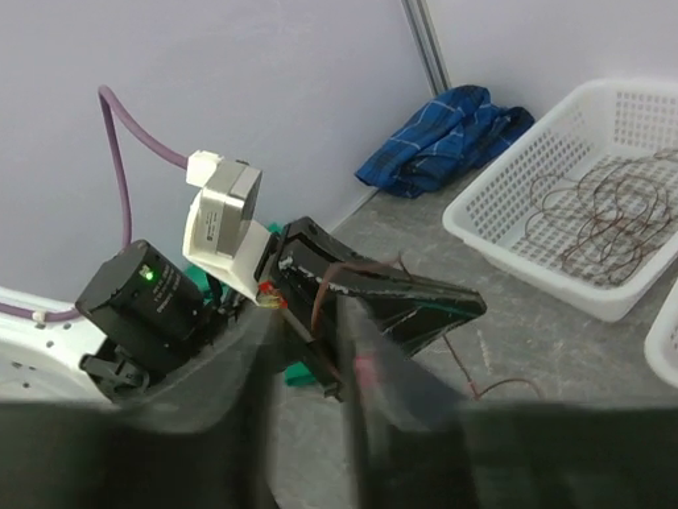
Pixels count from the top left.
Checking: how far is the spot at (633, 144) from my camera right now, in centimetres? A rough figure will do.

76 cm.

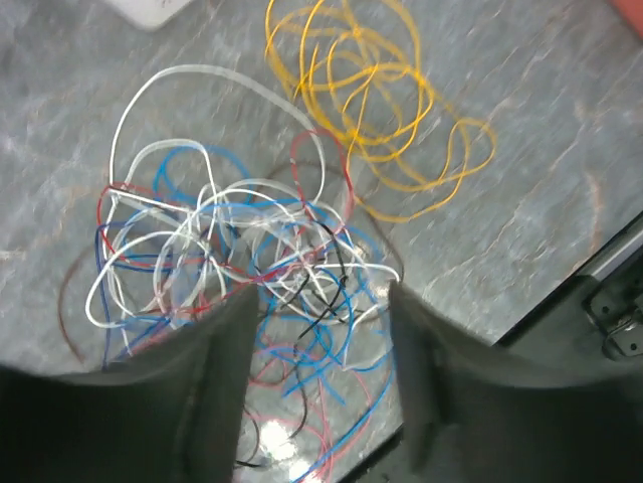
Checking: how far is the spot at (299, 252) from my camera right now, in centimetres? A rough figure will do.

32 cm.

